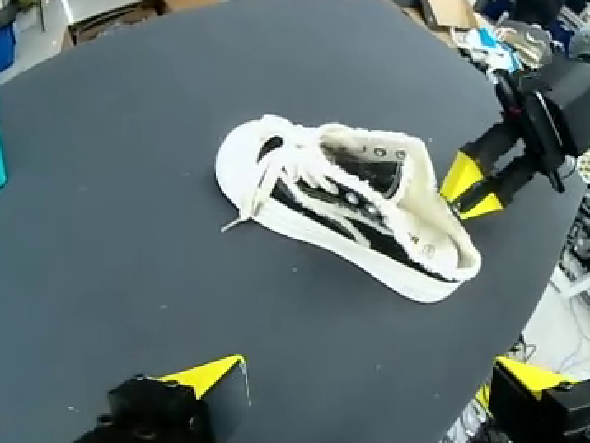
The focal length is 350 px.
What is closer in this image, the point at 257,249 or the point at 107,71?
the point at 257,249

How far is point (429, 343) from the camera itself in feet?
0.940

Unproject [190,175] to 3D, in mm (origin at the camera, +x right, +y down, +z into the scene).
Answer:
(-105, -46, 333)

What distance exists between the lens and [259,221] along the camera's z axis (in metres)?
0.319

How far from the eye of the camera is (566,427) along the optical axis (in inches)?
2.10

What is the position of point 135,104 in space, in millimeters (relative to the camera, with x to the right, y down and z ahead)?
(-196, -138, 371)

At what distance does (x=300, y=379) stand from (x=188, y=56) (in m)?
0.424

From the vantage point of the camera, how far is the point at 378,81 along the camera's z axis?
1.590 feet

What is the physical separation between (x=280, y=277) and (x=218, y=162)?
12.1 centimetres

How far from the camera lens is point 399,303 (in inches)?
11.94

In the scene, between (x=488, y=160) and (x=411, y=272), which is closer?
(x=488, y=160)

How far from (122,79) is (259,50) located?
201 mm

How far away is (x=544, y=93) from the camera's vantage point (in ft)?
0.673

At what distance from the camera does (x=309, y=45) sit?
1.645 feet

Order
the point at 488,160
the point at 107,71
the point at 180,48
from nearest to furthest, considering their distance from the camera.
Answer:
1. the point at 488,160
2. the point at 107,71
3. the point at 180,48

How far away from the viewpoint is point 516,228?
0.386 metres

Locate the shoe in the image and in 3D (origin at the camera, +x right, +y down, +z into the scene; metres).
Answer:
(343, 208), at (0.037, -0.010, 0.267)

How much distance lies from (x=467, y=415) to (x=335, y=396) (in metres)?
0.891
